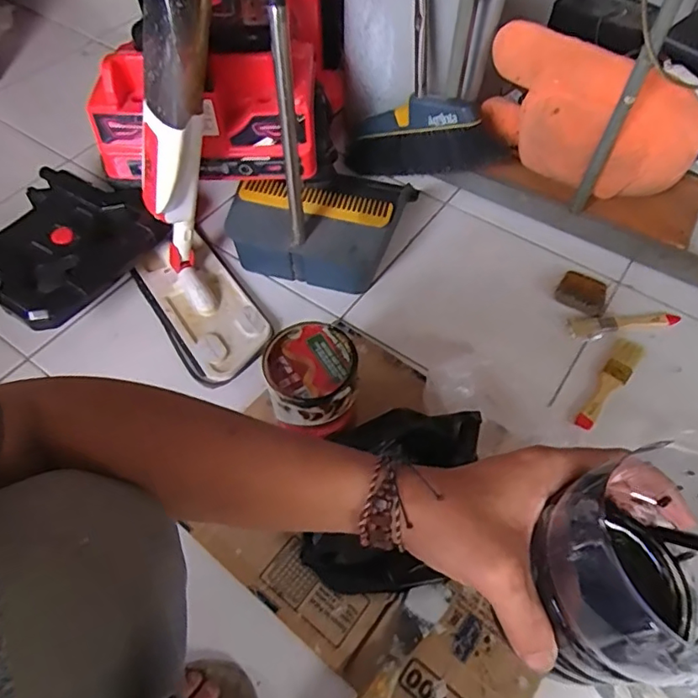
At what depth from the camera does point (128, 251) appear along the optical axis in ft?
2.527

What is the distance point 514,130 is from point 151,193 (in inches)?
22.28

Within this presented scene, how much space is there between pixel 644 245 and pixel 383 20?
520 mm

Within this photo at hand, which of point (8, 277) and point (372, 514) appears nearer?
point (372, 514)

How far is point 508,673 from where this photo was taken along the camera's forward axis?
0.526 meters

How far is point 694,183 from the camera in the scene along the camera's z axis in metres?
0.850

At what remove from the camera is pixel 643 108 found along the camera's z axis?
2.385ft

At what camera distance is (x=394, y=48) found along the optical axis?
82.3 centimetres

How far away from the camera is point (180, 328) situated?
2.423 feet

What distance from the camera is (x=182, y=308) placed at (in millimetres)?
774

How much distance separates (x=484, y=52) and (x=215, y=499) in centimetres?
81.3

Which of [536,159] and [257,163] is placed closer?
[257,163]

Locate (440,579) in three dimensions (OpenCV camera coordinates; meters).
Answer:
(0.094, 0.237, 0.566)

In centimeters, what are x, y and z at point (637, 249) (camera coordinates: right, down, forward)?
(43.4, -15.0, 80.6)

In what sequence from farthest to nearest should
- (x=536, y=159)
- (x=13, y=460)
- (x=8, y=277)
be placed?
1. (x=536, y=159)
2. (x=8, y=277)
3. (x=13, y=460)

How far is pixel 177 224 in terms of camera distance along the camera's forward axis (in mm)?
720

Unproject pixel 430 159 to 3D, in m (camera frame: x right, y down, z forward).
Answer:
(0.133, -0.310, 0.875)

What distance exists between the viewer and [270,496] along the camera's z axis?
11.34 inches

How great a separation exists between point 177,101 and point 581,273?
59.2 cm

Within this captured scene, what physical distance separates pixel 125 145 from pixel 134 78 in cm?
8.6

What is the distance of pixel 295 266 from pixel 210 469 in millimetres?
533

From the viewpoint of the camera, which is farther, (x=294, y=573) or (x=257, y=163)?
(x=257, y=163)

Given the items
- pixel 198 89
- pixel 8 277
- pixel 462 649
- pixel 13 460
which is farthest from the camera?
pixel 8 277
